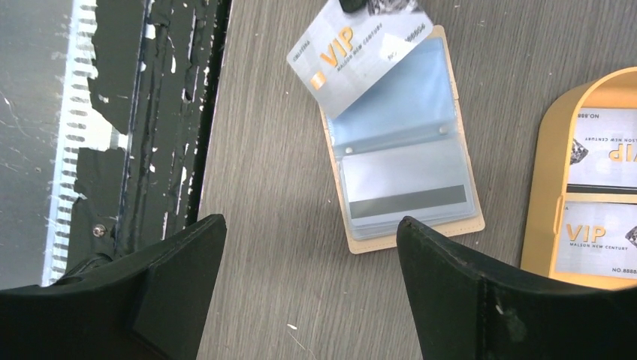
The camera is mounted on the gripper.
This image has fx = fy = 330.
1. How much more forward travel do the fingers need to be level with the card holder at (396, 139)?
It's 0.101 m.
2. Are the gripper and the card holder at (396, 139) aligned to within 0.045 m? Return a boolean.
False
